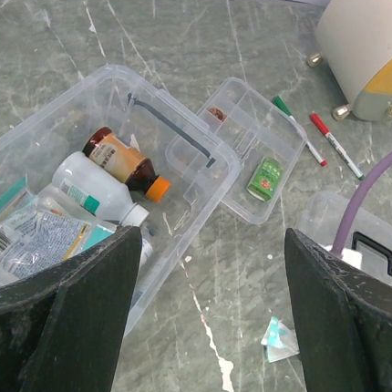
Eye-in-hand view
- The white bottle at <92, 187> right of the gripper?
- no
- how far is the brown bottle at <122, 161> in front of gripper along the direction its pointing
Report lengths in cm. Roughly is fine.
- 19 centimetres
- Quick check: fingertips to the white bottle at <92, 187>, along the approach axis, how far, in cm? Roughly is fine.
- 15 centimetres
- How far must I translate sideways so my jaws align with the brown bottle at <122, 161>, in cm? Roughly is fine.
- left: 12 centimetres
